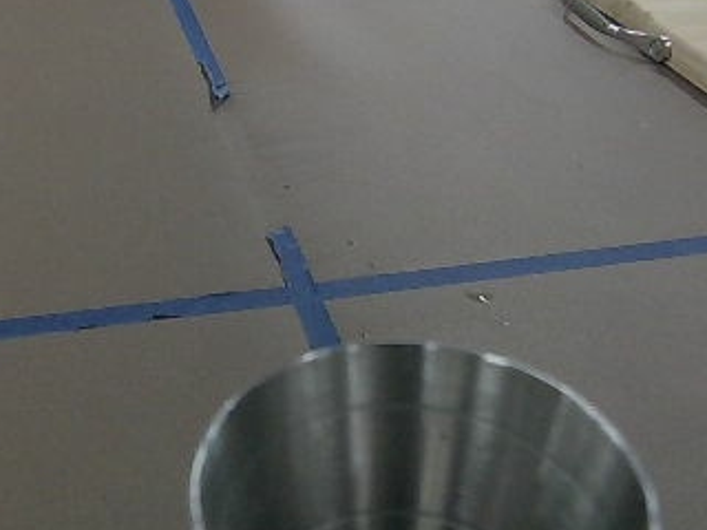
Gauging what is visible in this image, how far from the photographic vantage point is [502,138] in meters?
0.452

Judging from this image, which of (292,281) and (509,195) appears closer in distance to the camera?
(292,281)

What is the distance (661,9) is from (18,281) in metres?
0.375

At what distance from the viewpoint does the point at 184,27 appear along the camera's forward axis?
21.51 inches

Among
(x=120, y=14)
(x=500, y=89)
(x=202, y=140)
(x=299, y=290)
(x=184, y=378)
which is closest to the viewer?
(x=184, y=378)

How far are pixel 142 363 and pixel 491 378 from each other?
0.152 metres

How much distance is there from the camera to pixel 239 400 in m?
0.179

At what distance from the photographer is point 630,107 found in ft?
1.593

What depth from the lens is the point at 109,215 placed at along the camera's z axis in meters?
0.379

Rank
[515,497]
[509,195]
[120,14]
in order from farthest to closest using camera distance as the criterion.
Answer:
[120,14] > [509,195] > [515,497]

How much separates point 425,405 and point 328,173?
0.236m

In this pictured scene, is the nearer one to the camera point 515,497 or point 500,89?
point 515,497

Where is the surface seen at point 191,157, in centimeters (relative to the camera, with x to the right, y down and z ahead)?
(-6.7, -4.4, 42.1)

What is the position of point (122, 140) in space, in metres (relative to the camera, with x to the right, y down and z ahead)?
(-0.098, -0.053, 0.432)

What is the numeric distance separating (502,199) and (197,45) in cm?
20.5

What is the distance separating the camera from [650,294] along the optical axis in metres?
0.354

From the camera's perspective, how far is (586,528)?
0.568ft

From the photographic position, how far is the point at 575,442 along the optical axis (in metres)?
0.177

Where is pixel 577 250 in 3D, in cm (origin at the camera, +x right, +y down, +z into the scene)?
(8.1, -0.5, 37.5)

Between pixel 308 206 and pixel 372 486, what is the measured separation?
0.212 meters

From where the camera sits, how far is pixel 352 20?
0.567 m

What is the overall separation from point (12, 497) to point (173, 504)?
0.041 metres

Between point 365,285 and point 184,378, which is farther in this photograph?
point 365,285
